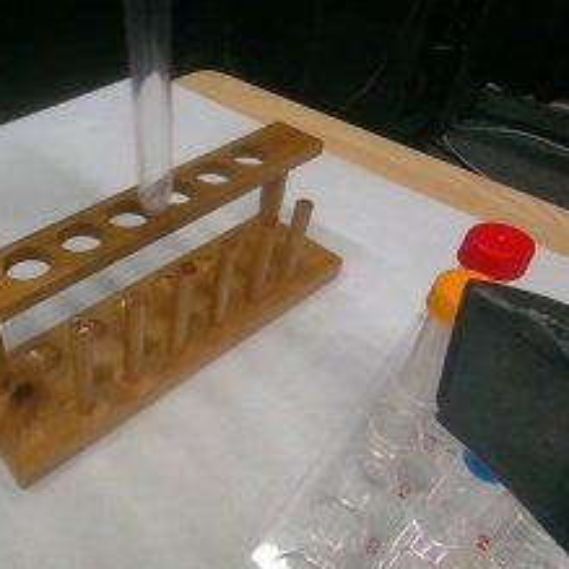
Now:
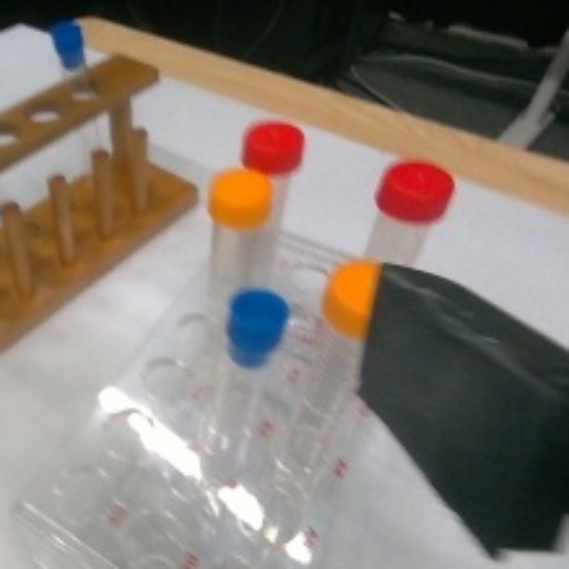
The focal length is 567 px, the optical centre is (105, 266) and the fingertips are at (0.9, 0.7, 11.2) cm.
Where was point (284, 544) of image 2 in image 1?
out of view
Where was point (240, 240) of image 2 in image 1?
[438, 333]
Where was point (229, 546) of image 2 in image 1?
out of view
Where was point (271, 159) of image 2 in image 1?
[499, 264]
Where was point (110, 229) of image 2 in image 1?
[259, 294]
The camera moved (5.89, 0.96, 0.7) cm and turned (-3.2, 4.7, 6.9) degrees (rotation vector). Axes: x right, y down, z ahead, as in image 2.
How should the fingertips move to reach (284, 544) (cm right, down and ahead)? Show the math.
Match in image 1: out of view, so can't triangulate
Estimated depth ≈ 15.5 cm
Right of the camera = (x - centre x) * depth / focal length = (284 - 105) * 15.5 / 567 = 4.9 cm
Down from the camera = (y - centre y) * depth / focal length = (544 - 266) * 15.5 / 567 = 7.6 cm
Offset = (right, down, depth) - fingertips = (4.9, 7.6, 15.5) - (0.9, 0.7, 11.2) = (4.0, 6.9, 4.3) cm
Between the fingers? no
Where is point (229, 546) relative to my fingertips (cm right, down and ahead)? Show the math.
Match in image 1: out of view, so can't triangulate
Estimated depth ≈ 15.6 cm
Right of the camera = (x - centre x) * depth / focal length = (229 - 105) * 15.6 / 567 = 3.4 cm
Down from the camera = (y - centre y) * depth / focal length = (546 - 266) * 15.6 / 567 = 7.7 cm
Offset = (right, down, depth) - fingertips = (3.4, 7.7, 15.6) - (0.9, 0.7, 11.2) = (2.5, 7.0, 4.4) cm
Between the fingers? no
